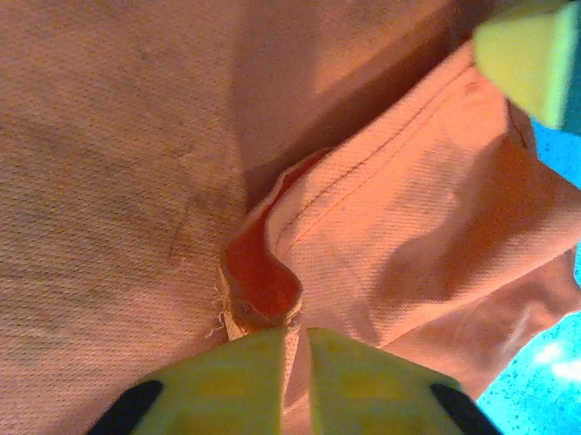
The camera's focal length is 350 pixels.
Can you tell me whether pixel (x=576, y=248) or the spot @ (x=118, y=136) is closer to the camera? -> spot @ (x=118, y=136)
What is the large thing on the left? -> A piece of woven fabric
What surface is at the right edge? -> A shiny, bright blue surface
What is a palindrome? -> A palindrome is a word or phrase that reads the same forwards and backwards.
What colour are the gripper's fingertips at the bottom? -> The fingertips are a yellow-green colour.
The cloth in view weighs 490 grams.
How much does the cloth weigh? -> 490 grams
